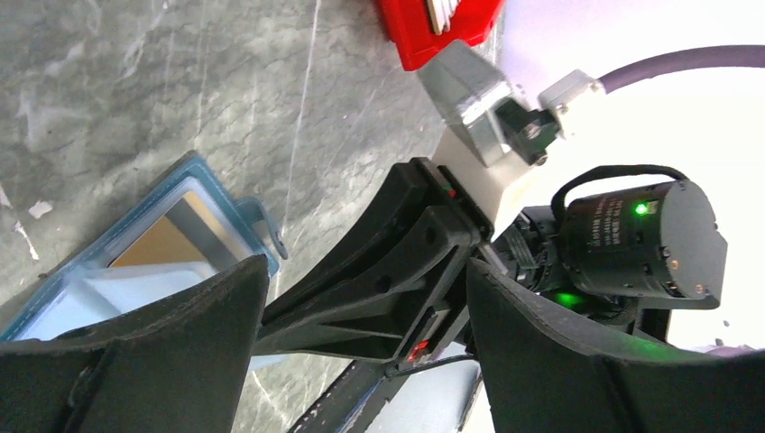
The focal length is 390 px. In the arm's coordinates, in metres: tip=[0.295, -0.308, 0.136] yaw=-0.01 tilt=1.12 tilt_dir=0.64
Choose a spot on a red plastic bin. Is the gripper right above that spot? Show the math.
Red plastic bin: at (420, 44)
Spot straight below the gripper: (179, 212)
Offset right in the picture ≈ 0.185 m
Offset up in the picture ≈ 0.100 m
Picture right, in the arm's axes = (cos(yaw), sin(yaw)) = (cos(-0.01), sin(-0.01)) = (1.000, -0.010)
Picture up, in the arm's axes = (-sin(yaw), cos(yaw)) = (0.010, 1.000)
Move = offset right × picture right + offset up × picture up = 0.185 × (1.000, -0.010) + 0.100 × (0.010, 1.000) = (0.186, 0.098) m
Target = tip + move = (0.295, -0.308) + (0.186, 0.098) = (0.481, -0.210) m
Length of the move = √(0.186² + 0.098²) = 0.210 m
Lined up (within 0.02 m)? 0.210 ≥ 0.02, so no
